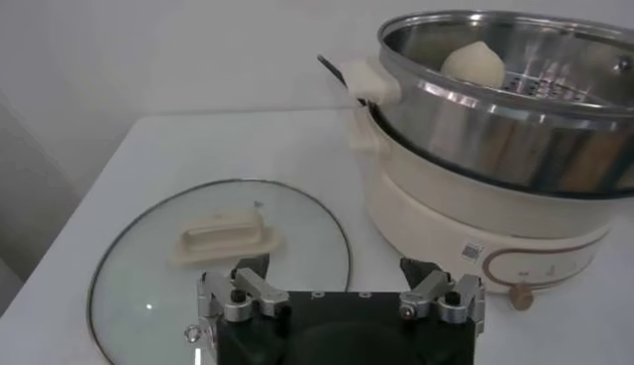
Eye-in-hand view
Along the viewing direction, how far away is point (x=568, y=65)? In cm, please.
Maybe 40.0 cm.
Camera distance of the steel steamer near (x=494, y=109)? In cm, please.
I'd estimate 24.6 cm.
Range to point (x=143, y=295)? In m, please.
It's roughly 0.336 m from the lens.
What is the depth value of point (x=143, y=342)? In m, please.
The depth is 0.300 m.
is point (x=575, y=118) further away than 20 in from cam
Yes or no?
no
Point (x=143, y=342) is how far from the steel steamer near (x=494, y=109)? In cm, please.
The distance is about 36.4 cm.
